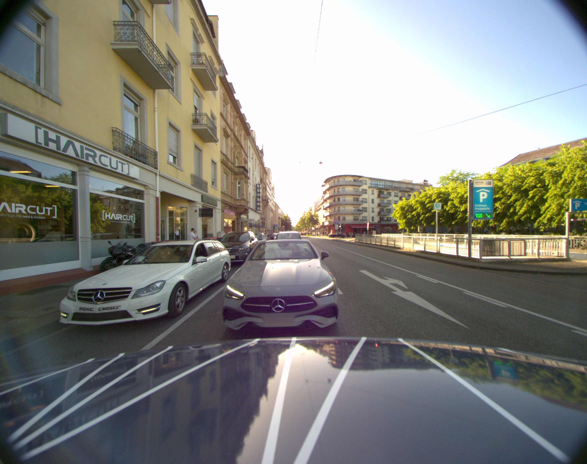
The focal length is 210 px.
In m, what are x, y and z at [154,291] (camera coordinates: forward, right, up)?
(3.55, -2.42, -0.98)

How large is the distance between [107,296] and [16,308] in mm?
3227

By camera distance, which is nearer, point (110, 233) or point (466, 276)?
point (466, 276)

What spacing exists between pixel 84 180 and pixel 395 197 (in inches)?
2950

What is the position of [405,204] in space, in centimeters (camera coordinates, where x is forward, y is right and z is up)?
(3329, 1795, 480)

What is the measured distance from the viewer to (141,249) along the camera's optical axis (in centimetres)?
833

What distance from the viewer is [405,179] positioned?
7624cm

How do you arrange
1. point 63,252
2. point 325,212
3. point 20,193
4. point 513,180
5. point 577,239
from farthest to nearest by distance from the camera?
point 325,212
point 513,180
point 577,239
point 20,193
point 63,252

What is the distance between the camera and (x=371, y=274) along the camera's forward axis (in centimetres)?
778

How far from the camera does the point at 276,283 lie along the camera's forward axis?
3.21m

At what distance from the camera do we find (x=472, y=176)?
138ft

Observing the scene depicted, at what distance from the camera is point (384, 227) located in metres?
67.3

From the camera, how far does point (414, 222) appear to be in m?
31.6

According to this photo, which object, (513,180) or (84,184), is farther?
(513,180)

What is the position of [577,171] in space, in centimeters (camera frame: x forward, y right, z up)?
(1356, 1862, 414)

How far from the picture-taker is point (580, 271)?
7727 millimetres

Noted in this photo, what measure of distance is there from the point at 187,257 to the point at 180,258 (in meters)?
1.27

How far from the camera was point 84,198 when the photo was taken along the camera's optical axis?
666 centimetres

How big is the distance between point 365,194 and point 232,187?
50393mm

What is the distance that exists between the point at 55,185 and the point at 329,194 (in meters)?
60.4

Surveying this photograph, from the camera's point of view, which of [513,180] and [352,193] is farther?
[352,193]

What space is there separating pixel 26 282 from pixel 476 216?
16861 mm

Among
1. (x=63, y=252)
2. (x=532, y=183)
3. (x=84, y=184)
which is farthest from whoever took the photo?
(x=532, y=183)
